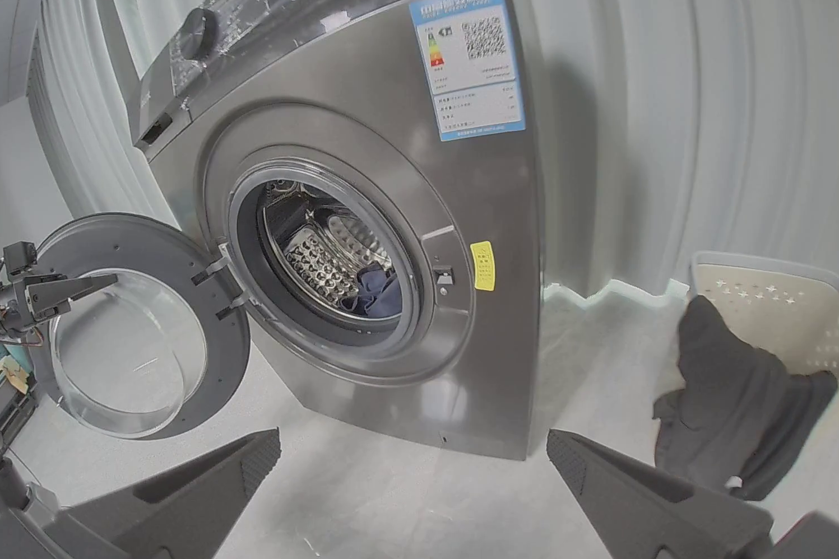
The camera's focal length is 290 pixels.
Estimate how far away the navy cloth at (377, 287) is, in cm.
58.0
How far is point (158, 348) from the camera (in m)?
0.409
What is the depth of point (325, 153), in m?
0.279
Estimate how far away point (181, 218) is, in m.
0.441
